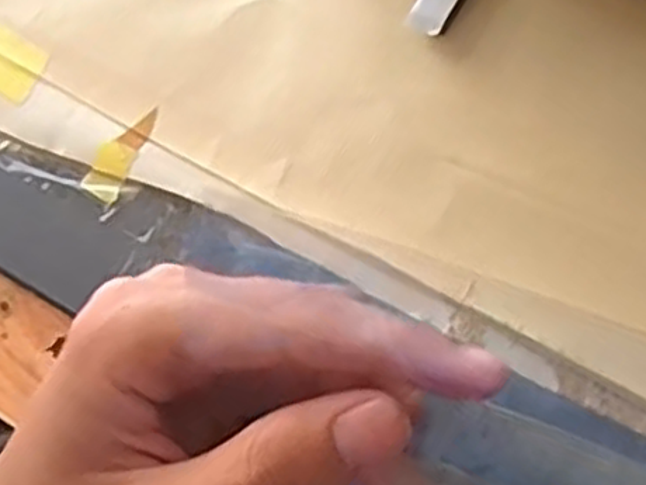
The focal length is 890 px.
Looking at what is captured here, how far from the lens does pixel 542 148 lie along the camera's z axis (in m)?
0.28

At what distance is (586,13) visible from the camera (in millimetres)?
295

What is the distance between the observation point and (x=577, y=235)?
26.4 centimetres

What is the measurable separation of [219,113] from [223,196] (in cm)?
3.0

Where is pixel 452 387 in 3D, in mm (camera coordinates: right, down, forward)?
(26, 29, 174)

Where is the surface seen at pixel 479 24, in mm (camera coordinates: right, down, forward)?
(53, -73, 295)

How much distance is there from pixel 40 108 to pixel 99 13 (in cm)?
4.0

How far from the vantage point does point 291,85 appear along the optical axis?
0.961ft

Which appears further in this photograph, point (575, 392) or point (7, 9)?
point (7, 9)

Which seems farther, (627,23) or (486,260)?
(627,23)

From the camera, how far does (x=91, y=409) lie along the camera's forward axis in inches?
7.41

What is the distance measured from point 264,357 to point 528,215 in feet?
0.39

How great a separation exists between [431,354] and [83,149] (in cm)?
16.1

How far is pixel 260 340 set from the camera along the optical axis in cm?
18.0

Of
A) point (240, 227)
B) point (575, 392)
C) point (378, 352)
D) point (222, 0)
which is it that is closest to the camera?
point (378, 352)

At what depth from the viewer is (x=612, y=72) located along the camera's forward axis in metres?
0.28

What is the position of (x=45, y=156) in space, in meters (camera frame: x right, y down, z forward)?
(-0.089, -0.028, 0.292)

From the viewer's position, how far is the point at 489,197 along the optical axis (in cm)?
27.2

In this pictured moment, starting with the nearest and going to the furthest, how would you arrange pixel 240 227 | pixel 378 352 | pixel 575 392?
pixel 378 352 < pixel 575 392 < pixel 240 227

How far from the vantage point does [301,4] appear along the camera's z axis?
30.5 centimetres

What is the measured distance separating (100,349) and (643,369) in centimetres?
15.3

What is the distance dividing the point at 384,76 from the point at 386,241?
0.189ft
